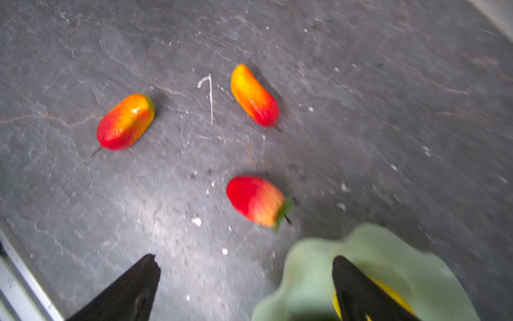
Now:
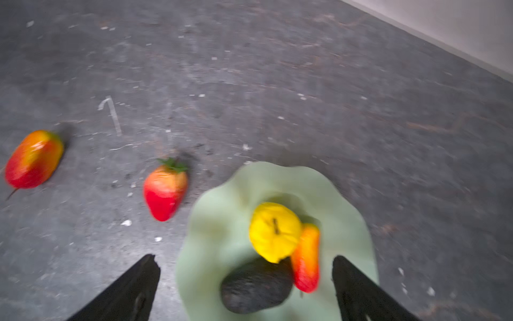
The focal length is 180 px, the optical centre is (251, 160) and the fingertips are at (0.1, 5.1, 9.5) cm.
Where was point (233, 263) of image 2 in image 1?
[296, 310]
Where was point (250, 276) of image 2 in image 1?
out of view
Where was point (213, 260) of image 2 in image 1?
[281, 305]
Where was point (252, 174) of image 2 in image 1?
[366, 238]
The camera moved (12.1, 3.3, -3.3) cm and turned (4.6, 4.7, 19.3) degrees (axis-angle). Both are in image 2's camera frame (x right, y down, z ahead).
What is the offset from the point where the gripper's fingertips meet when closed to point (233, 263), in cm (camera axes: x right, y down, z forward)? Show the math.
In image 1: (296, 310)
Lens distortion: small
With the camera's turn undone = (296, 310) rotated by (-4.6, -4.7, -19.3) degrees = (334, 309)
Shift in x = 334 - 233 = 101 px
Pixels from centre = 334 - 251 = 83 px
Depth = (focal length * move right - pixels from centre * move ahead) / shift = (180 * 12.1 - 83 * (-3.3)) / 101 = (2178 - (-273.9)) / 101 = 2451.9 / 101 = 24.3 cm
Right of the camera ≈ -2.4 cm
Down from the camera ≈ 12.9 cm
From the fingertips = (right, down, depth) - fingertips = (-2.4, 12.9, 24.3) - (0.1, 5.1, 9.5) = (-2.5, 7.8, 14.8) cm
Is that point where the fingertips would close? no
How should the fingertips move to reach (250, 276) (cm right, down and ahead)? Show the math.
In image 1: out of view, so can't triangulate
Estimated depth ≈ 21.3 cm
Right of the camera ≈ 0.0 cm
Down from the camera ≈ 12.9 cm
From the fingertips = (right, down, depth) - fingertips = (0.0, 12.9, 21.3) - (0.1, 5.1, 9.5) = (-0.1, 7.8, 11.8) cm
Is that point where the fingertips would close? no
